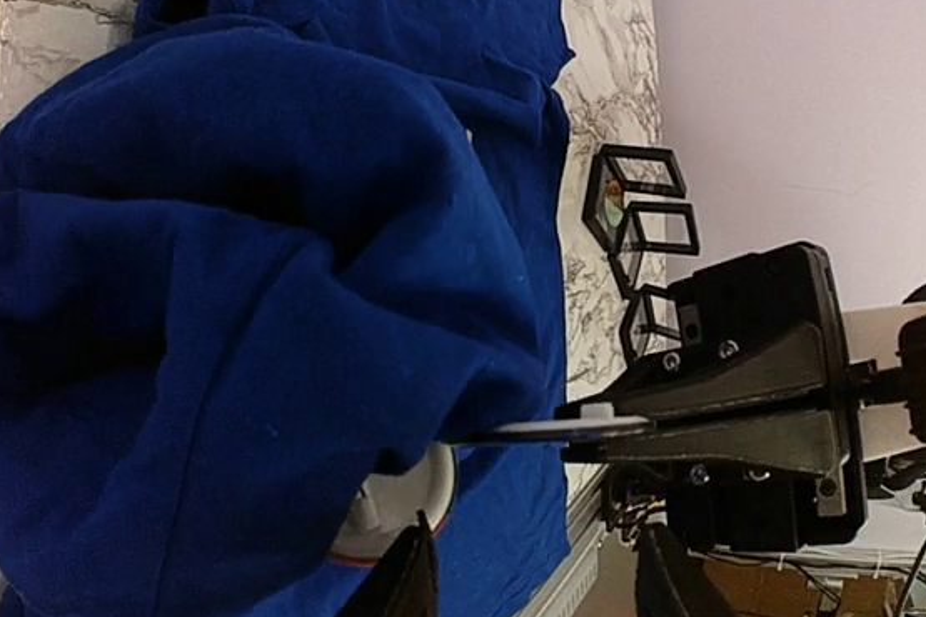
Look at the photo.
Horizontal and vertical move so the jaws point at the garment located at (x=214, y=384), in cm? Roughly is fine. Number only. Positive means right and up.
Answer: (-5, 4)
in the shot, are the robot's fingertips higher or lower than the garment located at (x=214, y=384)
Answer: lower
